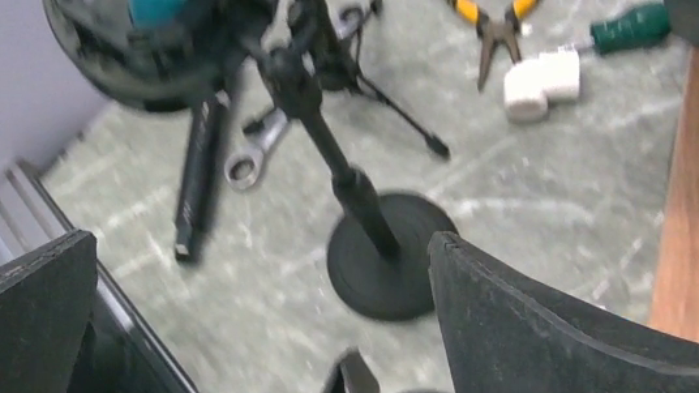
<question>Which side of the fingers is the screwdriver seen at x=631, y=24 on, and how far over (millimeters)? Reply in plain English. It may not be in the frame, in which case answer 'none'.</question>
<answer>289 millimeters right, roughly.</answer>
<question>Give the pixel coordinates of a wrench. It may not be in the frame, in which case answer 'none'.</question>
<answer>x=253, y=156</answer>
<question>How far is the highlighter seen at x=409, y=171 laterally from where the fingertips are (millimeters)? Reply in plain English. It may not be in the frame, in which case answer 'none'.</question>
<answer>none</answer>
